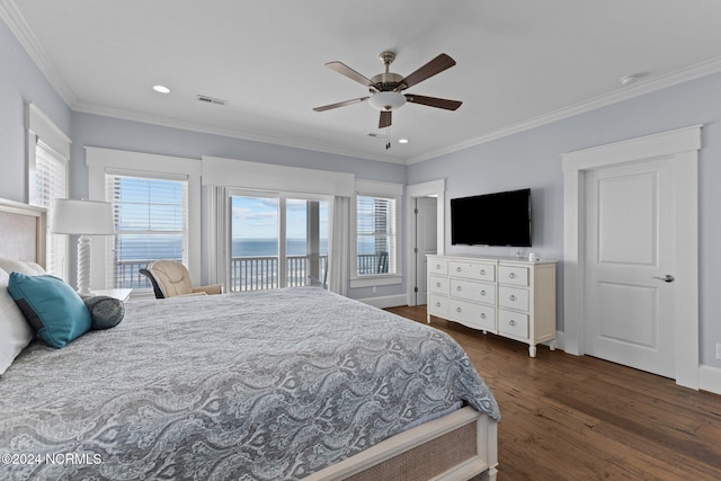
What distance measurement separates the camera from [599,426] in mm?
2162

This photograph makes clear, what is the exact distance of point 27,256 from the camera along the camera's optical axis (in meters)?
2.23

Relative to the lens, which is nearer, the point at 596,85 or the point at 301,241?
the point at 596,85

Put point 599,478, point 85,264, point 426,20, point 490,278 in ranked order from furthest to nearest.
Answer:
point 490,278, point 85,264, point 426,20, point 599,478

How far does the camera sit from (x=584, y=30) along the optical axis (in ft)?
7.23

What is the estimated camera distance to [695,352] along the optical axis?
270 cm

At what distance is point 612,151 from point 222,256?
15.2 ft

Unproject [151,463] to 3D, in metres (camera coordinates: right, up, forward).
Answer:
(-0.60, -0.64, 0.92)

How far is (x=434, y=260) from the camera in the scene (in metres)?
4.70

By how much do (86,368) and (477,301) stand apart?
3.83m

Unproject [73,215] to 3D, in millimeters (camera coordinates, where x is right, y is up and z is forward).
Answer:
(-2240, 194, 2490)

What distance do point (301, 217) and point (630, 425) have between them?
428 centimetres

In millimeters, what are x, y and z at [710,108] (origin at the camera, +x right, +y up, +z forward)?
(2917, 1099, 2658)

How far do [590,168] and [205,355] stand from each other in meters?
3.94

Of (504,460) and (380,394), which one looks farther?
(504,460)

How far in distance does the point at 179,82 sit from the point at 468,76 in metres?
2.66

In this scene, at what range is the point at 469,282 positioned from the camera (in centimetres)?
416

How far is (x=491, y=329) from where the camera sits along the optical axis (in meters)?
3.88

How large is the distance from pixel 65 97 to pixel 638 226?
19.2 feet

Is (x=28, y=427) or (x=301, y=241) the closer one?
(x=28, y=427)

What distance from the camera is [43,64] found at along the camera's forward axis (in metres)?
2.60

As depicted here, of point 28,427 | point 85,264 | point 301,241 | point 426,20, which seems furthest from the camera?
point 301,241

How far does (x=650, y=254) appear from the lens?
3.06 metres
